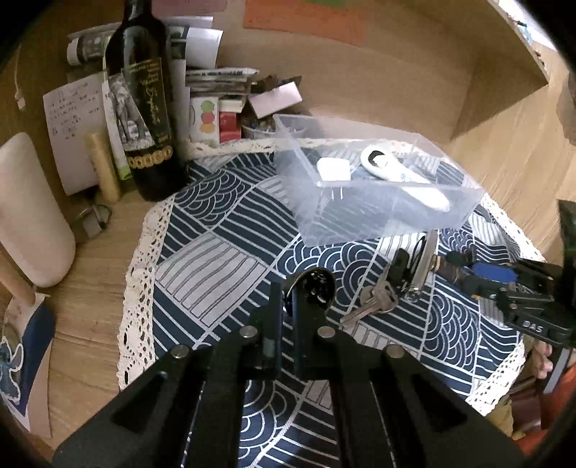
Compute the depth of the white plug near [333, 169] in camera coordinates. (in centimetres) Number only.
23.5
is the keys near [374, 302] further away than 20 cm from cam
no
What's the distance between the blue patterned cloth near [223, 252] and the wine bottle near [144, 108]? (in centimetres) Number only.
16.1
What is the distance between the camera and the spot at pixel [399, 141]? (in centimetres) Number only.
32.1
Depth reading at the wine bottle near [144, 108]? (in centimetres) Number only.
15.3
